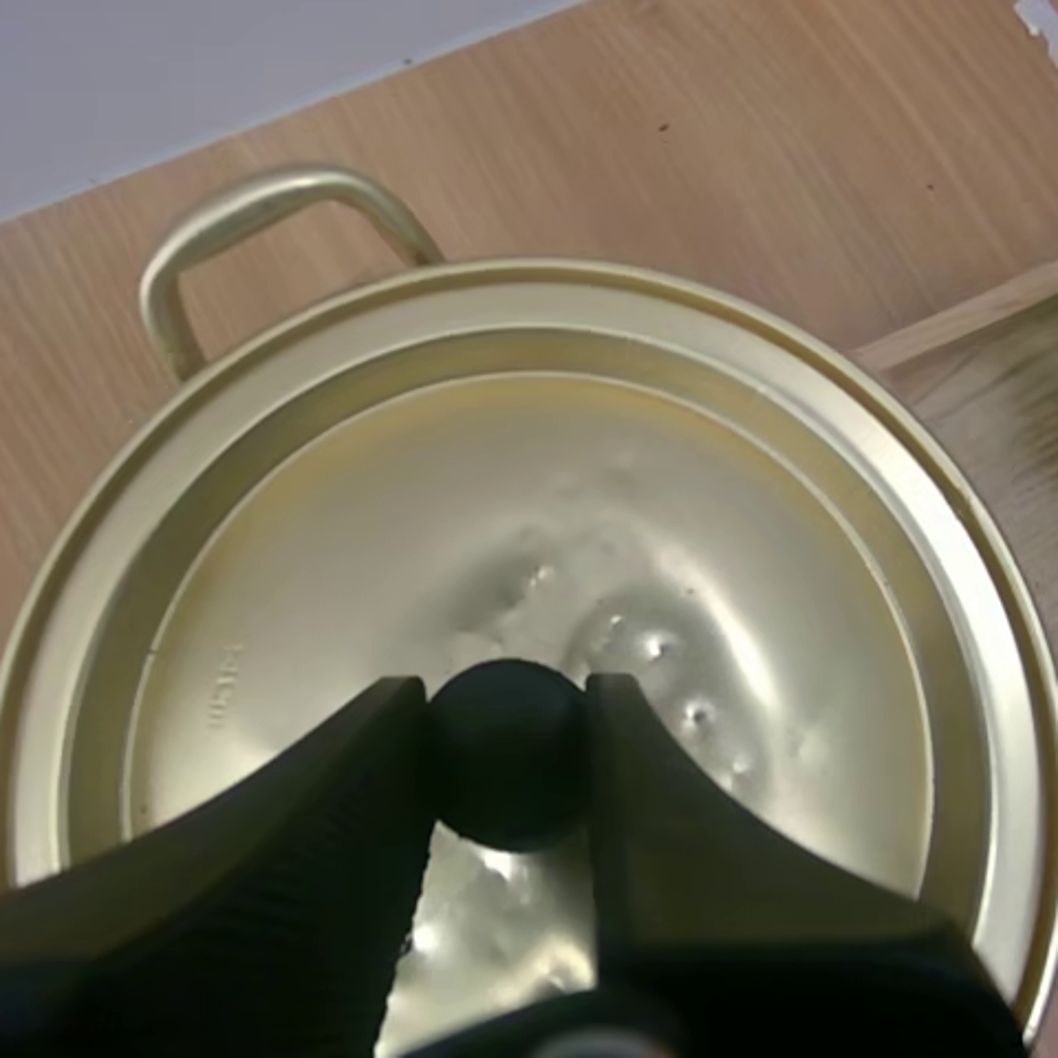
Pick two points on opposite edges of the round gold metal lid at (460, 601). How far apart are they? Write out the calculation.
Actual size ≈ 17.1 cm
Edges: (57, 548), (1053, 681)
Size in the image = √((1053 − 57)² + (681 − 548)²) = 1005 px
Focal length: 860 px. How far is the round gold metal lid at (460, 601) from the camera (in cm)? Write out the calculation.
Distance = focal length × actual size / size in the image = 860 × 17.1 / 1005 = 14.6 cm
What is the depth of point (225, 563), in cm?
15.1
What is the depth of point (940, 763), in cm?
14.2
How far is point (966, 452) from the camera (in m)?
0.22
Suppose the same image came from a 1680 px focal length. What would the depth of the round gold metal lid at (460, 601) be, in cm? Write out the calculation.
Distance = focal length × actual size / size in the image = 1680 × 17.1 / 1005 = 28.6 cm
